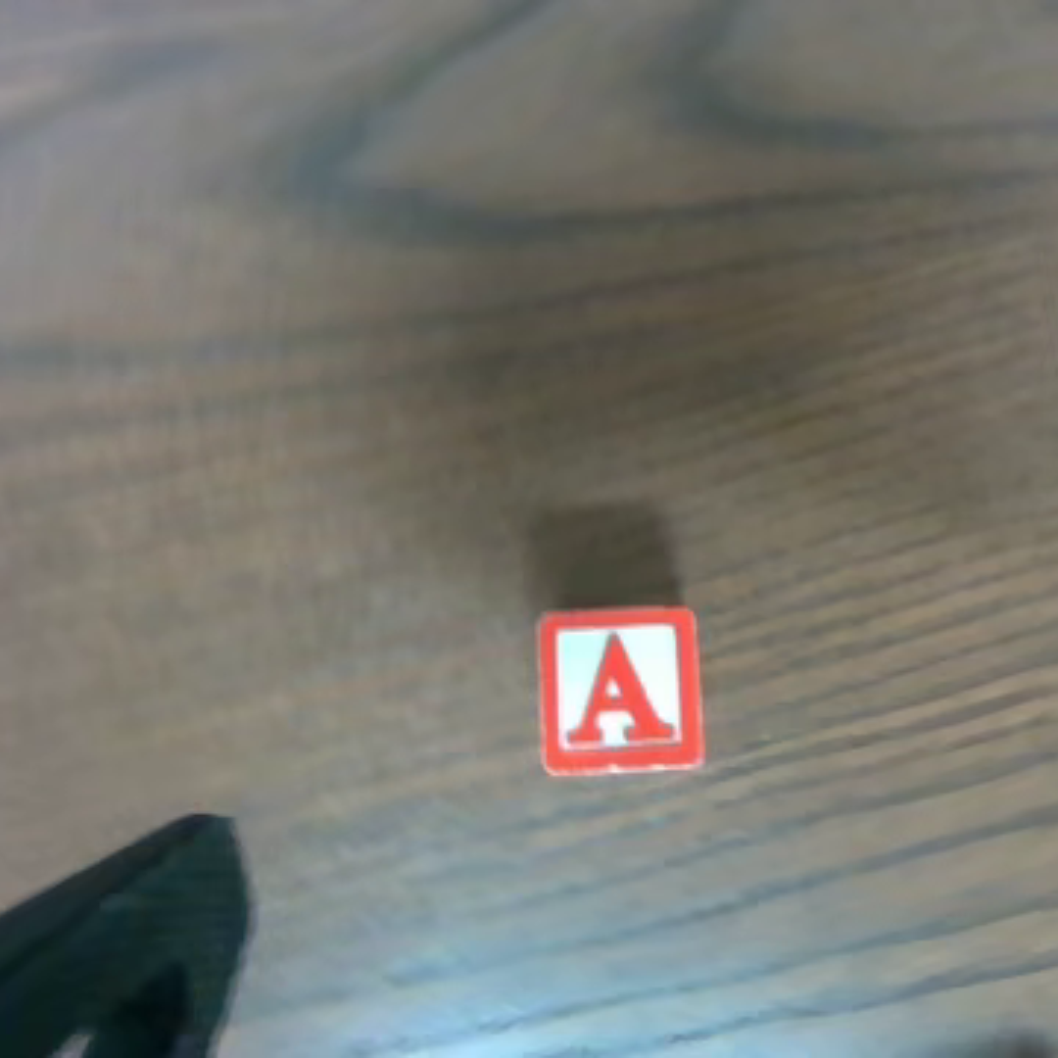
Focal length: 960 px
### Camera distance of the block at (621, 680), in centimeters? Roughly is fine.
18

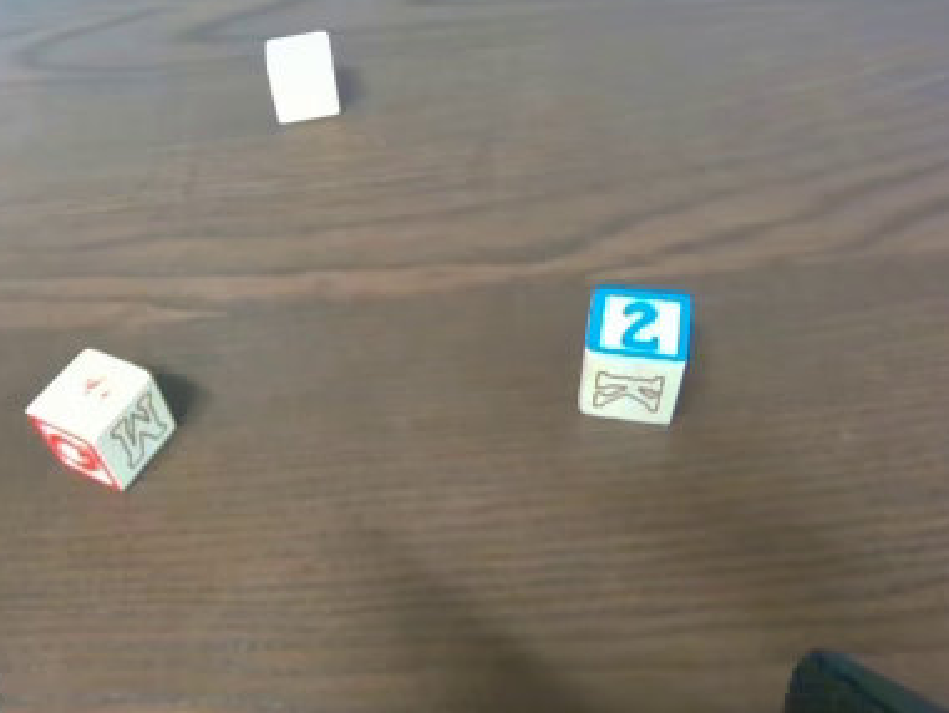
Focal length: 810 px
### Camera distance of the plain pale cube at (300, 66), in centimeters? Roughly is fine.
39

